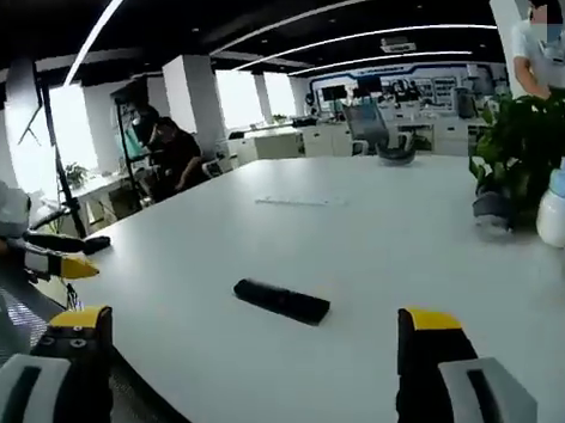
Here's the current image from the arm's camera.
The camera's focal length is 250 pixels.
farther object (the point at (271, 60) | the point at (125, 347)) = the point at (271, 60)
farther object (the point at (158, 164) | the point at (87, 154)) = the point at (87, 154)
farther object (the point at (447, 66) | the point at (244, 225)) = the point at (447, 66)
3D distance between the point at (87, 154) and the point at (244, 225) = 443 cm
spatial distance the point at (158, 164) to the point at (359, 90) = 454 cm
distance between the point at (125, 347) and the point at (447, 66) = 657 cm
